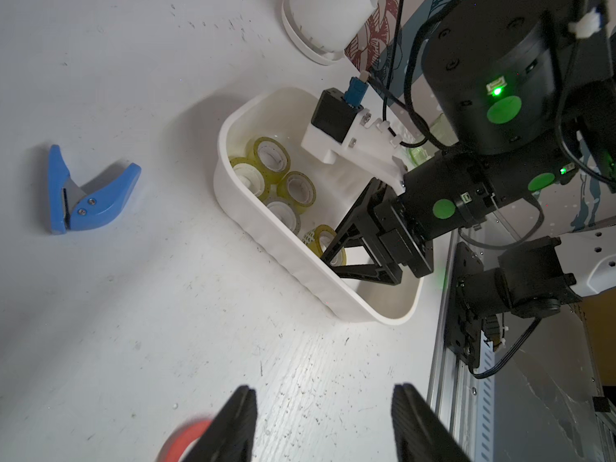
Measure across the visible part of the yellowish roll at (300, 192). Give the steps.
Physical span: about 4.4 cm
Edge pixels: (283, 178), (313, 203)
Apparent span = sqrt((313 - 283)^2 + (203 - 178)^2) = 39 px
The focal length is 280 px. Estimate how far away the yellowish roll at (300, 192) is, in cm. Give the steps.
Depth = focal length * physical span / apparent span = 280 * 4.4 / 39 = 31.6 cm
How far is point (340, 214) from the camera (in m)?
0.36
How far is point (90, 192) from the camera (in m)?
0.21
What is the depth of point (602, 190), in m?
0.58
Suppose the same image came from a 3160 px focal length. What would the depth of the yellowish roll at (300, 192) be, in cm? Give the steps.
Depth = focal length * physical span / apparent span = 3160 * 4.4 / 39 = 356.5 cm
